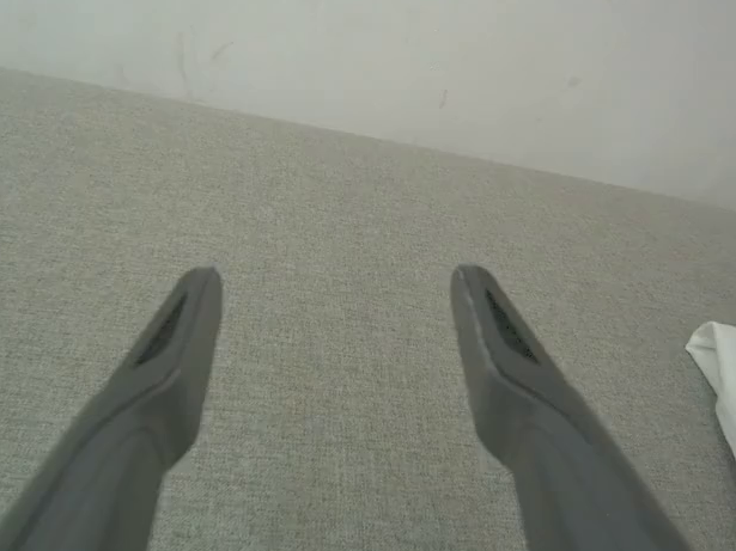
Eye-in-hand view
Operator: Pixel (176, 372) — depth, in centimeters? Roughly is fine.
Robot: ~8 centimeters
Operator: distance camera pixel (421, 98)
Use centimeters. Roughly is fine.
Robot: ~59 centimeters
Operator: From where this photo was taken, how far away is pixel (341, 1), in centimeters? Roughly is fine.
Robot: ~52 centimeters
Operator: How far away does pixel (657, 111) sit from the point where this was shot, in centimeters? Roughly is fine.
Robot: ~61 centimeters
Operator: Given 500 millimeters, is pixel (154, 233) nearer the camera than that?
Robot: Yes
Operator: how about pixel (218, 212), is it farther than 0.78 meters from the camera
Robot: No
